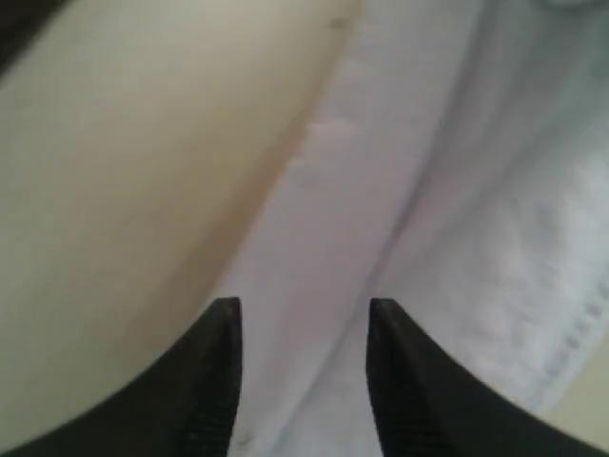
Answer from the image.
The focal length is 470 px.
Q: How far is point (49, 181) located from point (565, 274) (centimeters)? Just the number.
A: 31.9
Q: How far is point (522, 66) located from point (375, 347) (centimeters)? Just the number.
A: 23.8
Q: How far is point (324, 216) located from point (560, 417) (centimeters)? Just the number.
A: 18.1
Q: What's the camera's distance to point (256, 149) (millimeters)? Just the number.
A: 291
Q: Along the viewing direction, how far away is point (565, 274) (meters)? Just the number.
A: 0.279
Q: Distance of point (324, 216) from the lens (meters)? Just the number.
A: 0.288
